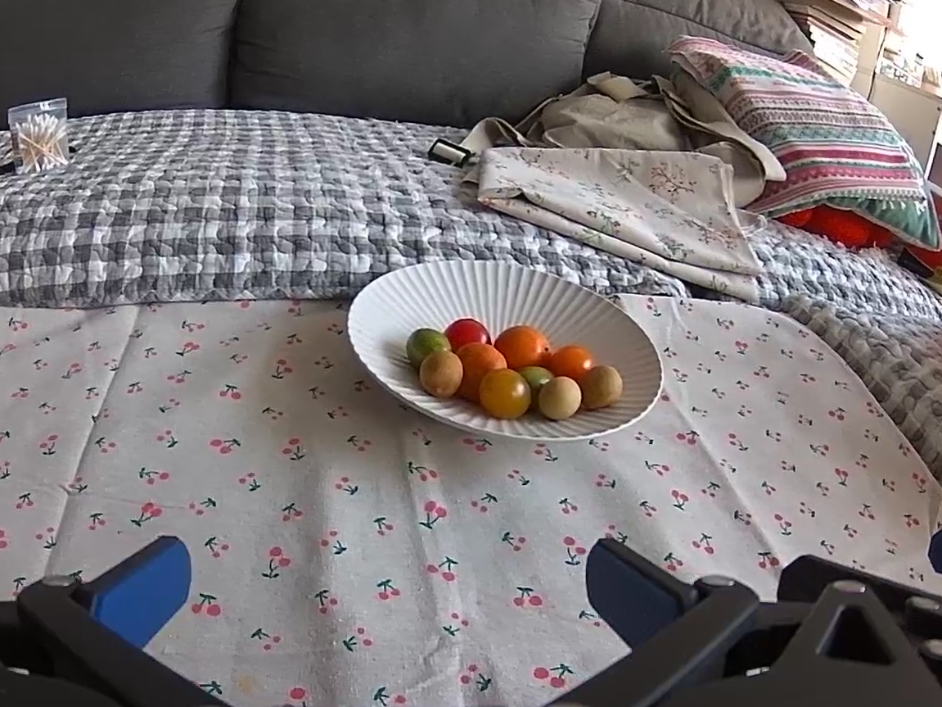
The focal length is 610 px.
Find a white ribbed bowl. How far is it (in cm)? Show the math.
Position in the image: (397, 308)
Opposite edges: (352, 304), (658, 402)
Size in pixels = sqrt((658 - 352)^2 + (402 - 304)^2) = 321 px
Actual size: about 21.2 cm
Depth = focal length * actual size / size in pixels = 610 * 21.2 / 321 = 40.3 cm
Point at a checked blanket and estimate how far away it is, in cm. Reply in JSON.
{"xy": [233, 218], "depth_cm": 48.7}
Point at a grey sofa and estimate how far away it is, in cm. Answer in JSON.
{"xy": [266, 13], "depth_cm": 82.5}
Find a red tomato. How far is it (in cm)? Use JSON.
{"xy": [466, 333], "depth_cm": 40.1}
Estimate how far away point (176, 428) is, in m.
0.358
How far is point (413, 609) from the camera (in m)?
0.272
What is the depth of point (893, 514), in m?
0.318
